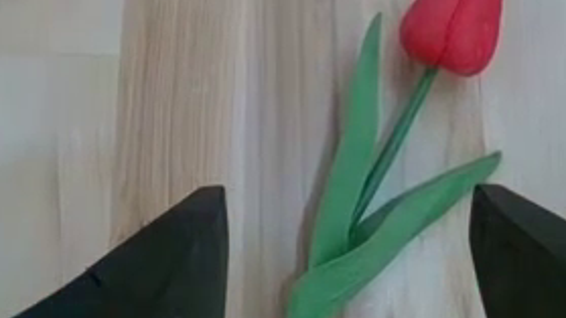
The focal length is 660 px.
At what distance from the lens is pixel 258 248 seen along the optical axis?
22.3cm

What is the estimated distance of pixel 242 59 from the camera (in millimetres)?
233

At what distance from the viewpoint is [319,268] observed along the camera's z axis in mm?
211

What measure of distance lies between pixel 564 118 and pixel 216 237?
196 mm

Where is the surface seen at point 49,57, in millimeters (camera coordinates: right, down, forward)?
(-81, -36, 225)

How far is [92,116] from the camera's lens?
0.734 ft

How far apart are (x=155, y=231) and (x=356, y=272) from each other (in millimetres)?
136

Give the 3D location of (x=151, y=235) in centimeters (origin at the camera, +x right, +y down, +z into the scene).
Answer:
(-1.7, 1.0, 8.4)

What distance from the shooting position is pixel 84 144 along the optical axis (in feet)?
0.728

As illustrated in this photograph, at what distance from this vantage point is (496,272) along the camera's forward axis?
0.309 ft

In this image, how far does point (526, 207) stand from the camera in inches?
3.70

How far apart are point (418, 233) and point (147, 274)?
167mm

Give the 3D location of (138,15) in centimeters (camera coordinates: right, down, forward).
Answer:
(-5.2, -5.2, 23.2)

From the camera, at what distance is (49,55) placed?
225mm

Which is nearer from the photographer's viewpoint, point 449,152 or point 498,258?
point 498,258

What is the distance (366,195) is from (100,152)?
0.301 ft

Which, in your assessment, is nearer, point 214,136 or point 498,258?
point 498,258

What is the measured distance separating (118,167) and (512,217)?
0.520 feet

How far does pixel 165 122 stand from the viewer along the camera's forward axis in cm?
22.6
